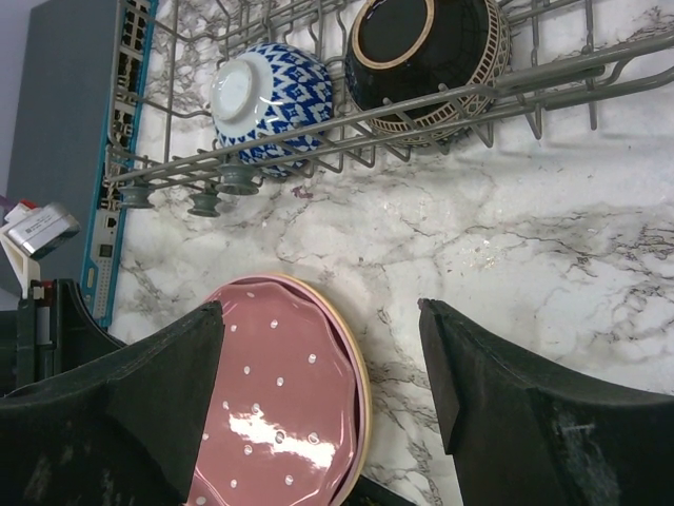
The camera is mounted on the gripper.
### Suppose someone pokes the dish rack at (579, 79) so it slides right in the picture; does it go away from the centre or toward the centre of the frame? Answer in JSON.
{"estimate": "away from the centre"}

### Mirror this picture across its vertical midline: is the dish rack at (579, 79) now right or left of centre? Answer in JSON.
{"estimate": "left"}

